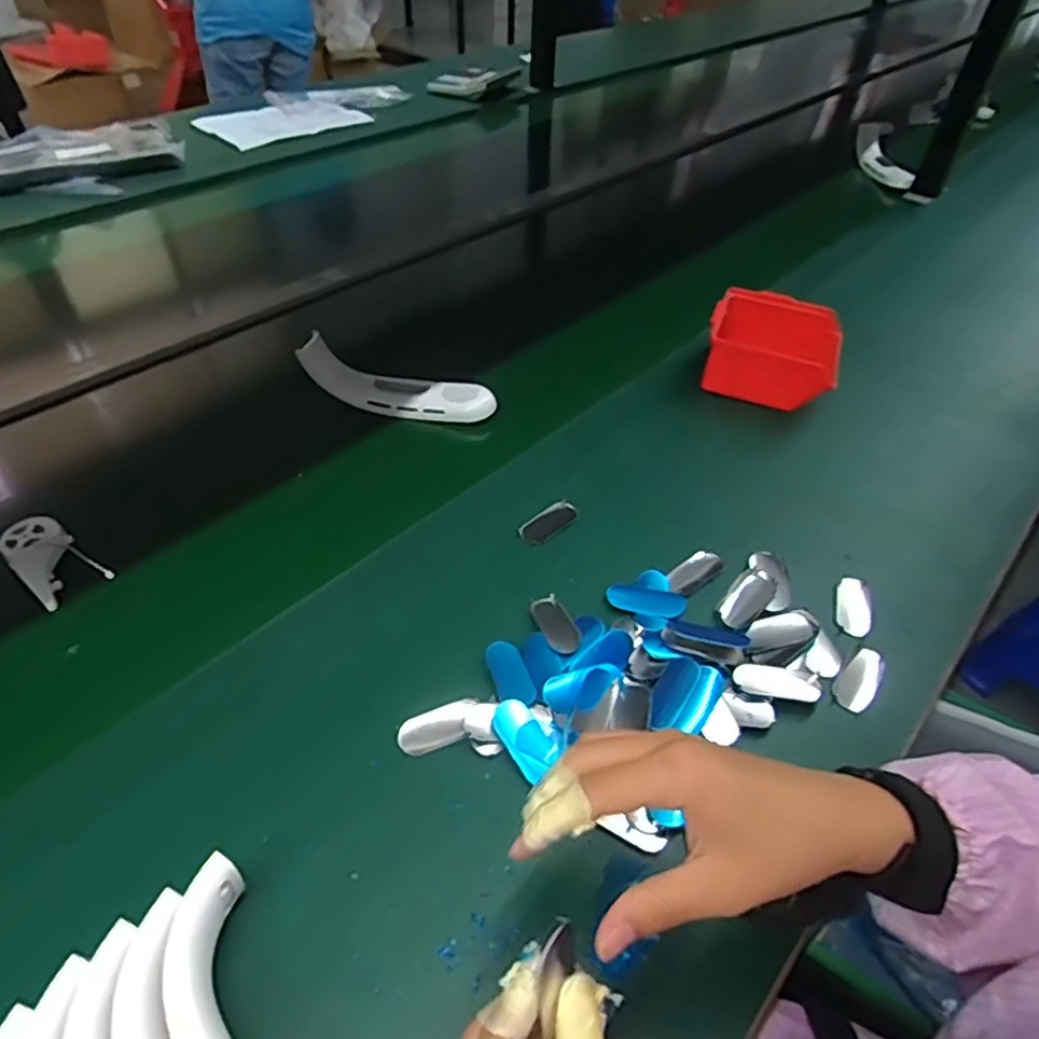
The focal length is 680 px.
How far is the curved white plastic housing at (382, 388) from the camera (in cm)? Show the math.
Opposite edges: (295, 351), (493, 415)
True span ≈ 21.4 cm
Apparent span = sqrt((493 - 295)^2 + (415 - 351)^2) = 208 px
Depth = focal length * true span / apparent span = 680 * 21.4 / 208 = 70.0 cm
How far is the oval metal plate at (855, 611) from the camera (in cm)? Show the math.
Opposite edges: (852, 577), (853, 638)
True span ≈ 4.8 cm
Apparent span = sqrt((853 - 852)^2 + (638 - 577)^2) = 61 px
Depth = focal length * true span / apparent span = 680 * 4.8 / 61 = 53.5 cm
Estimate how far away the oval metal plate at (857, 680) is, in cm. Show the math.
Opposite edges: (875, 651), (842, 708)
True span ≈ 4.7 cm
Apparent span = sqrt((875 - 842)^2 + (708 - 651)^2) = 66 px
Depth = focal length * true span / apparent span = 680 * 4.7 / 66 = 48.4 cm
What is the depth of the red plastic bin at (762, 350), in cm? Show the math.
Opposite edges: (709, 336), (839, 366)
True span ≈ 14.5 cm
Apparent span = sqrt((839 - 709)^2 + (366 - 336)^2) = 133 px
Depth = focal length * true span / apparent span = 680 * 14.5 / 133 = 74.1 cm
